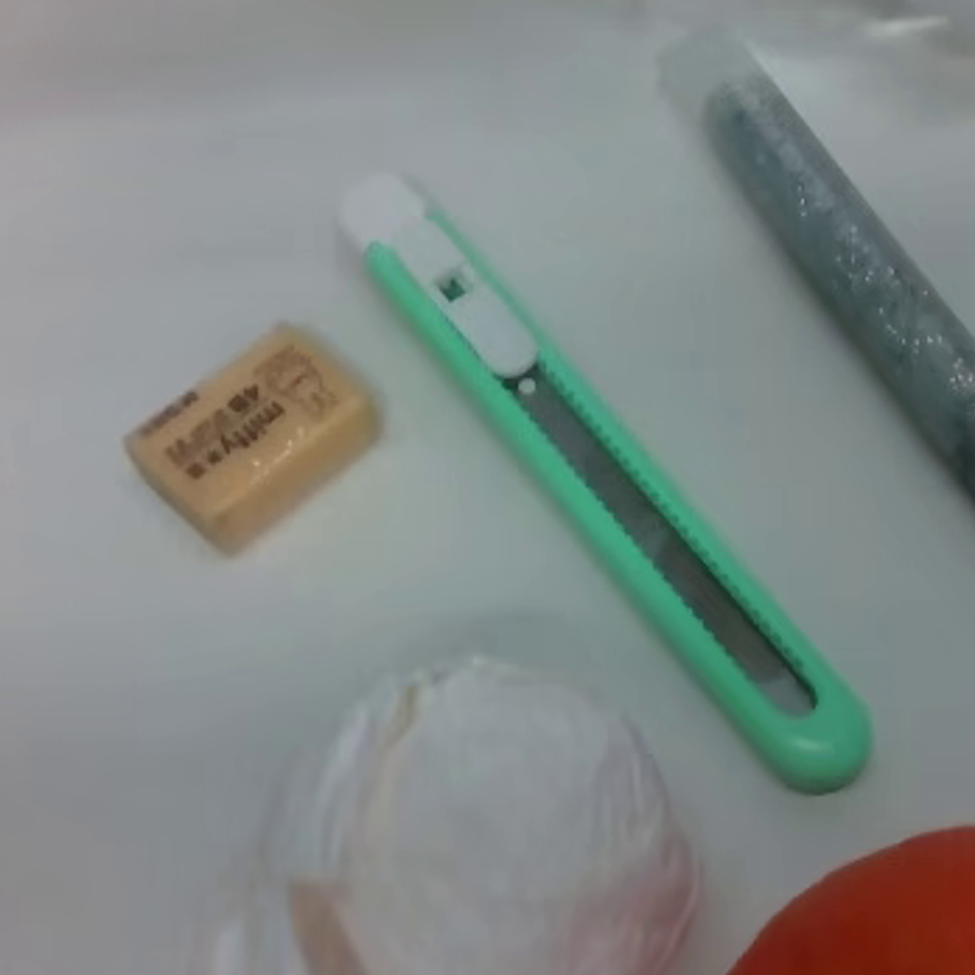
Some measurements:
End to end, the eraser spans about 34 mm.
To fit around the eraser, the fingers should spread 23 mm.
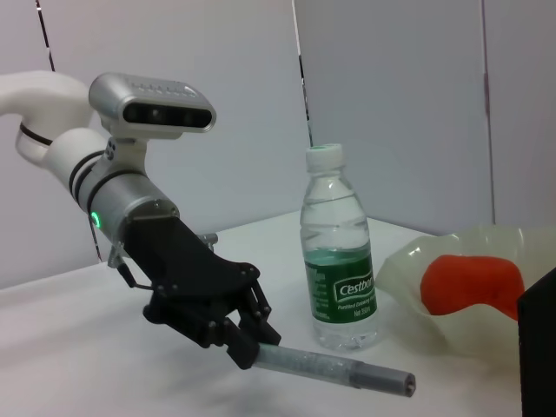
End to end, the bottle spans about 178 mm.
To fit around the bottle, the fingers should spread 58 mm.
